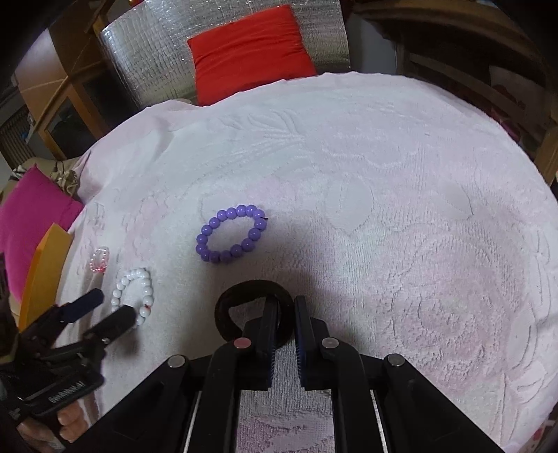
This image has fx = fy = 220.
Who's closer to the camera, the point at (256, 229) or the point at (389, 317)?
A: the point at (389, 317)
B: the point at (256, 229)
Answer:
A: the point at (389, 317)
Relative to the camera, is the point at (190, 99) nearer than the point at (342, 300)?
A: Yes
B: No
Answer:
B: No
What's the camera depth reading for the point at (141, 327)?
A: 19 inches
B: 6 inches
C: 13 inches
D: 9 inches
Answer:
B: 6 inches
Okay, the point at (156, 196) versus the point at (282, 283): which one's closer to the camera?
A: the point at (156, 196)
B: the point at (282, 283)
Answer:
B: the point at (282, 283)
